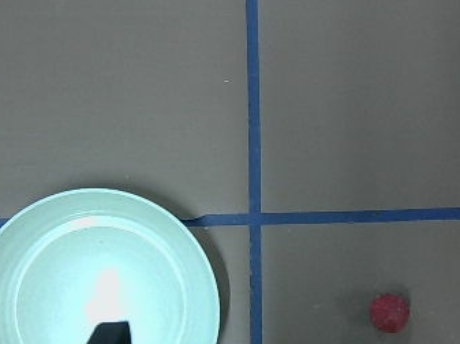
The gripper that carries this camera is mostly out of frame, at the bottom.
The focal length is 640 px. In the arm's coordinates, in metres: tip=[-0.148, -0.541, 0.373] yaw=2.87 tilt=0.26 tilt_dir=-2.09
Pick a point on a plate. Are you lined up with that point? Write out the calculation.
Plate: pixel (85, 258)
Where the gripper would land: (274, 247)
Error right in the picture ≈ -0.153 m
Error up in the picture ≈ -0.007 m
Picture right, in the arm's axes = (cos(yaw), sin(yaw)) = (cos(2.87), sin(2.87)) = (-0.963, 0.268)
Picture up, in the arm's axes = (-sin(yaw), cos(yaw)) = (-0.268, -0.963)
Move = error right × picture right + error up × picture up = -0.153 × (-0.963, 0.268) + (-0.007) × (-0.268, -0.963) = (0.149, -0.034) m
Target = tip + move = (-0.148, -0.541) + (0.149, -0.034) = (0.001, -0.575) m
Length of the move = √(0.149² + (-0.034)²) = 0.153 m
Lined up (within 0.02 m)? 0.153 ≥ 0.02, so no
